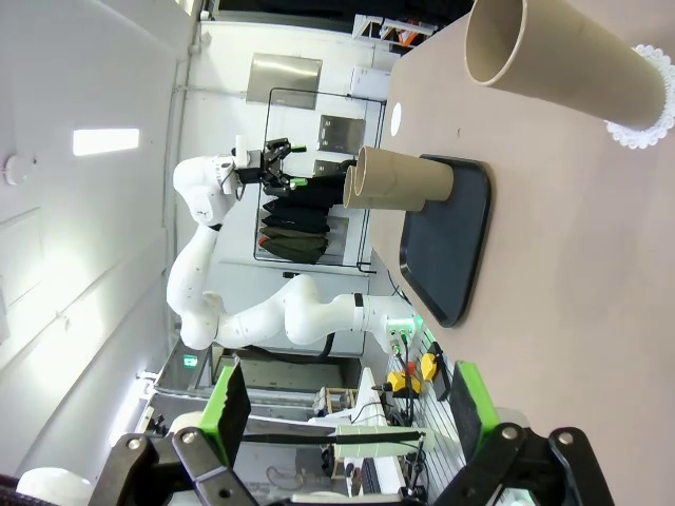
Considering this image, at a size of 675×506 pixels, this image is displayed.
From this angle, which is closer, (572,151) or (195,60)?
(572,151)

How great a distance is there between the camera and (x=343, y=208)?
176.80 inches

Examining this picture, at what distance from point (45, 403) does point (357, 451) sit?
6.901 feet

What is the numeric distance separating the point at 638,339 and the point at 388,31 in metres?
3.438

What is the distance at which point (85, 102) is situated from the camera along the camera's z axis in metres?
2.030

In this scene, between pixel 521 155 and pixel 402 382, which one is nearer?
pixel 521 155

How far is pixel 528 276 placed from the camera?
0.403m

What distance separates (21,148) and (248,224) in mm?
2983

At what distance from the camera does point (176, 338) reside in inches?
178.33

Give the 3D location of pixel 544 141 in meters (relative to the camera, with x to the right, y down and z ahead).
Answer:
(0.234, -0.141, 0.380)

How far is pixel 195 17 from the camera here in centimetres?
359.7

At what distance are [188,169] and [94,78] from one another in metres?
2.076

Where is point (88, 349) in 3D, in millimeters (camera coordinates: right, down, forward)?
(-1866, 628, 2355)

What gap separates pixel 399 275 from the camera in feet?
2.934

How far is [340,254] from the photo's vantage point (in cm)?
464.0

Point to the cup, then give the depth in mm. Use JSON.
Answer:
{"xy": [559, 63], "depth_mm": 186}

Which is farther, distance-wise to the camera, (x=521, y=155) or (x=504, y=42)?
(x=521, y=155)

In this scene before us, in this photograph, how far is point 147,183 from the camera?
329.6 cm
